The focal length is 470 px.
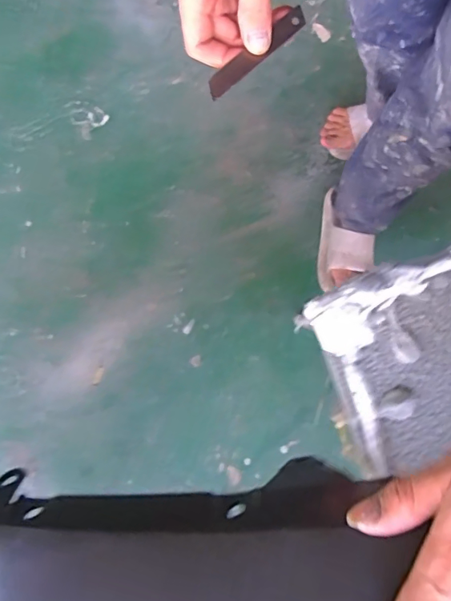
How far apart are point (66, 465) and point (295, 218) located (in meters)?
0.691

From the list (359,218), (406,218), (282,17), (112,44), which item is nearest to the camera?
(282,17)

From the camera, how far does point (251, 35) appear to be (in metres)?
0.307

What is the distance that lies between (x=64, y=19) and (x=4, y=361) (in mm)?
856

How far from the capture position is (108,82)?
112.8 centimetres

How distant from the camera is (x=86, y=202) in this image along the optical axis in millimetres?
1130

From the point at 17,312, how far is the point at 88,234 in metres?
0.229

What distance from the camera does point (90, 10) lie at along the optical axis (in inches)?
44.87

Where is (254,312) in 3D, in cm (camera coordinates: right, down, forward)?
(6.6, 1.7, 105.6)

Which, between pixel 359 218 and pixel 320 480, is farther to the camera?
pixel 359 218

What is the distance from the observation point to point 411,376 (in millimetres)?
459

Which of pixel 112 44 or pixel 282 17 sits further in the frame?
pixel 112 44

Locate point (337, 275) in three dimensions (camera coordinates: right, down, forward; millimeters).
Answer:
(219, -53, 909)

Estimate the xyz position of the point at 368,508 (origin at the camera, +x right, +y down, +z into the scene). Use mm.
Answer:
(79, 108, 276)

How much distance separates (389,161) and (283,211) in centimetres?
35.8

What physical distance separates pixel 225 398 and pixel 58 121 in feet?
2.521

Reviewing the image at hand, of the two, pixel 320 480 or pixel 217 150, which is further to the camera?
pixel 217 150

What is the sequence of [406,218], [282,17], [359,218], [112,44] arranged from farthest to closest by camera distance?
[112,44] → [406,218] → [359,218] → [282,17]

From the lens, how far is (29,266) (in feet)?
3.719

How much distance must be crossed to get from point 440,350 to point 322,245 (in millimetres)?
524

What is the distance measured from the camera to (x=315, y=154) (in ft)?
3.444

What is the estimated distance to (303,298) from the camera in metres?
1.043

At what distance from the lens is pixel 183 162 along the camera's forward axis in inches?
43.15
